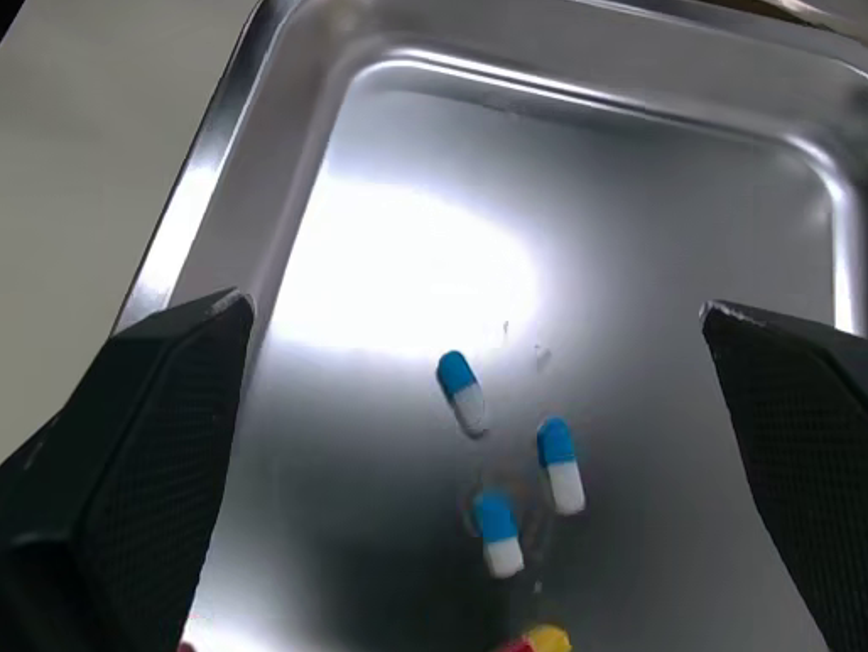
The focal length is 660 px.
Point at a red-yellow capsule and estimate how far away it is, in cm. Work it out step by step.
Pixel: (529, 649)
Opposite edges: (500, 647), (571, 647)
Size in the image = 571 - 500 = 71 px
Real size ≈ 1.6 cm
Distance = focal length × real size / size in the image = 660 × 1.6 / 71 = 14.9 cm
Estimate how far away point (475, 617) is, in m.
0.153
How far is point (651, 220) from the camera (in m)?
0.199
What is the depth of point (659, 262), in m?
0.193
